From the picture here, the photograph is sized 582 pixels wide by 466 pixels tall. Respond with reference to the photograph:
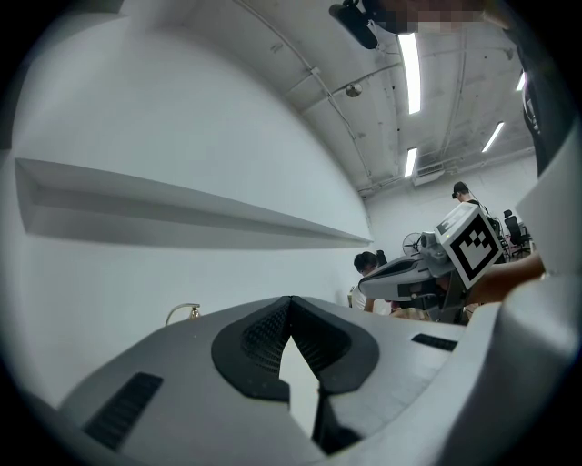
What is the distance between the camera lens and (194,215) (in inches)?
18.75

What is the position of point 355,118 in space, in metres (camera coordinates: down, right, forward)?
(-1.860, 1.083, 1.775)

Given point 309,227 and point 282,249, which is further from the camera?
point 309,227

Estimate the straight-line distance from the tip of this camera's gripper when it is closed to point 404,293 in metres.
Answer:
0.140

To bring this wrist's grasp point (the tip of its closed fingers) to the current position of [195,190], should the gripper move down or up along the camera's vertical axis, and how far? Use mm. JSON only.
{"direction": "up", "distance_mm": 173}

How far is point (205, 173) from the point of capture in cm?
38.3

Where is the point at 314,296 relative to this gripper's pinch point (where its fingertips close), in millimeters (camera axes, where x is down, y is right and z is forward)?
(439, 176, 859)

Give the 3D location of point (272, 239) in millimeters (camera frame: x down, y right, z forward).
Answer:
(51, -100, 788)

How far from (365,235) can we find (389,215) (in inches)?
78.69

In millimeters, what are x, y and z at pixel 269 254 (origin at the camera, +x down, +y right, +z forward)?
(129, -110, 743)

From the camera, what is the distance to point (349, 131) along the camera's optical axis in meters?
1.774

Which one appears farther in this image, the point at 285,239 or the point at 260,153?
the point at 285,239

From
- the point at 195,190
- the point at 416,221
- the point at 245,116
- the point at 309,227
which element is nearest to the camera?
the point at 195,190

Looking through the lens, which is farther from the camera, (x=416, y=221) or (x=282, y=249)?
(x=416, y=221)

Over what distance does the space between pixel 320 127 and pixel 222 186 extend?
213.1cm

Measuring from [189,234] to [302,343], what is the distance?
0.536 m

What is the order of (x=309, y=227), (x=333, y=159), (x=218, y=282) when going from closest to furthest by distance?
1. (x=218, y=282)
2. (x=309, y=227)
3. (x=333, y=159)

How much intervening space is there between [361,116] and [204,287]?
288.1cm

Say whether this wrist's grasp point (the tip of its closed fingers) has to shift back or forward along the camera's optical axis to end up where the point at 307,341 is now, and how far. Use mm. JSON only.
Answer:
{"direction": "back", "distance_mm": 31}

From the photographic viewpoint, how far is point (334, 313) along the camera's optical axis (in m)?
0.075

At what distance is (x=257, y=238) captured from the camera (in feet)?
2.314

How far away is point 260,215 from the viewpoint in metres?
0.639

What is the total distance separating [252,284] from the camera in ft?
1.998

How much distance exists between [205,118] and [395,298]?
766 millimetres

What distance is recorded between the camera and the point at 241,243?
621 millimetres

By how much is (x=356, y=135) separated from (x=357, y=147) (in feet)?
0.795

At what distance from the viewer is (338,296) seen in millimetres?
1308
